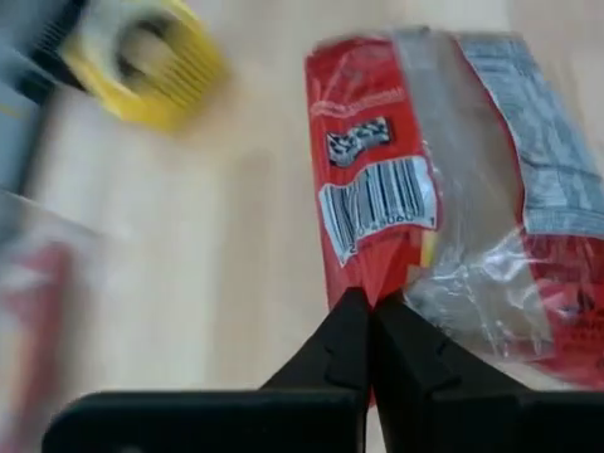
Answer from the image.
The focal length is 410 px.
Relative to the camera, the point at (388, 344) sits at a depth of 0.079 m.
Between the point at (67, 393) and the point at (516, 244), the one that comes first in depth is the point at (516, 244).
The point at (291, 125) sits 0.330 m from the camera.
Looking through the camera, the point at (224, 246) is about 0.322 m away.
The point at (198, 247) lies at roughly 0.336 m from the camera.
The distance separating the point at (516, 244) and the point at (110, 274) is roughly 0.357 m.
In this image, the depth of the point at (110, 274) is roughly 0.380 m.
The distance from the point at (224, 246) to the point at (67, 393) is 0.192 m.
